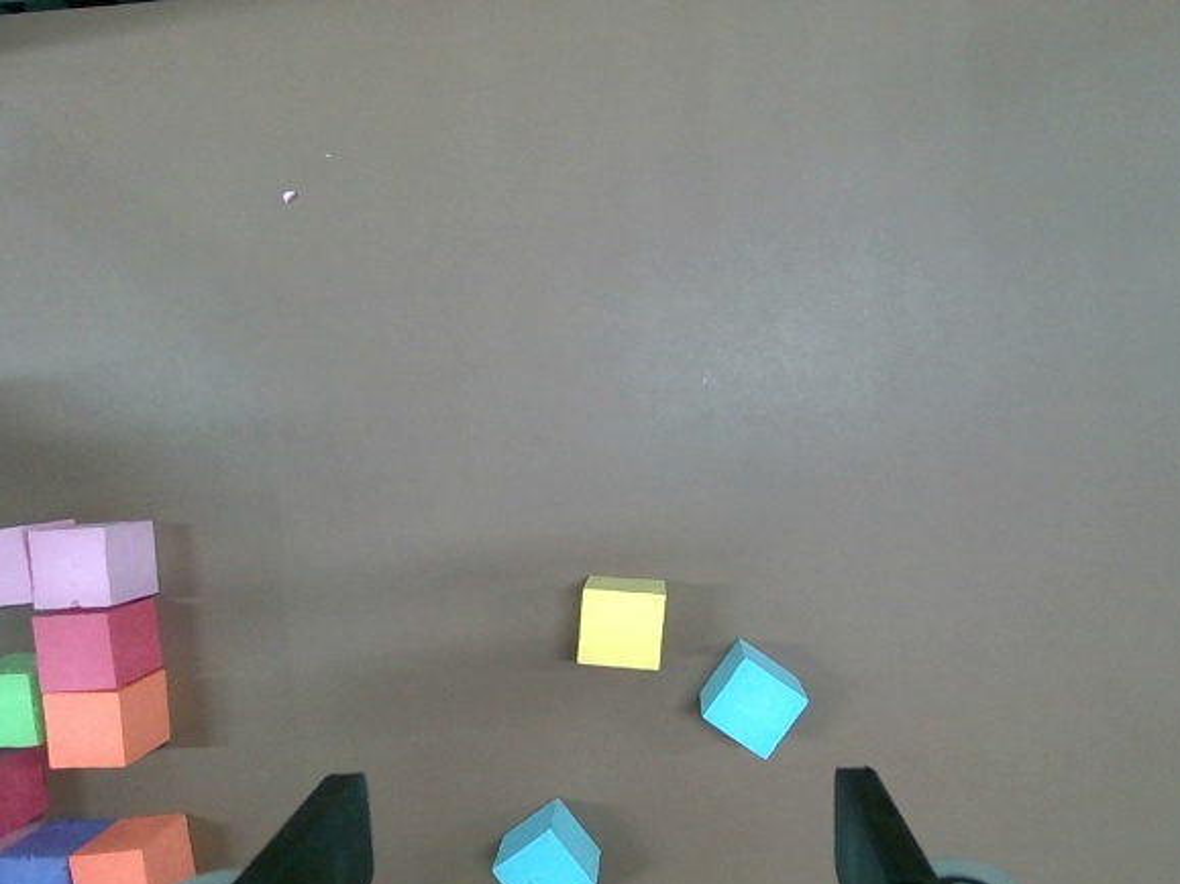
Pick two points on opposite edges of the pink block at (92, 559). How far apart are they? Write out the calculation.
Real span ≈ 6.3 cm
Opposite edges: (90, 524), (96, 607)
Span in pixels = √((96 - 90)² + (607 - 524)²) = 83 px
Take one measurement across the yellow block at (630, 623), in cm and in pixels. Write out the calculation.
Real span ≈ 6.0 cm
Opposite edges: (582, 619), (661, 626)
Span in pixels = √((661 - 582)² + (626 - 619)²) = 79 px
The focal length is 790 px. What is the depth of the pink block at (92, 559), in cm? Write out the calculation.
Distance from the camera = focal length × real span / span in pixels = 790 × 6.3 / 83 = 60.0 cm
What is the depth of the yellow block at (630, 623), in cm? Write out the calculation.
Distance from the camera = focal length × real span / span in pixels = 790 × 6.0 / 79 = 60.0 cm
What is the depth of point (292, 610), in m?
0.662
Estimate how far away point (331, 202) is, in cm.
63.4
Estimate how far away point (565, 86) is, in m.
0.626
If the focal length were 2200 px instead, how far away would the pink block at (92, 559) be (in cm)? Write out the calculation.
Distance from the camera = focal length × real span / span in pixels = 2200 × 6.3 / 83 = 167.0 cm
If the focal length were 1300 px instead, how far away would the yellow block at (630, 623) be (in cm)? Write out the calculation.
Distance from the camera = focal length × real span / span in pixels = 1300 × 6.0 / 79 = 98.7 cm
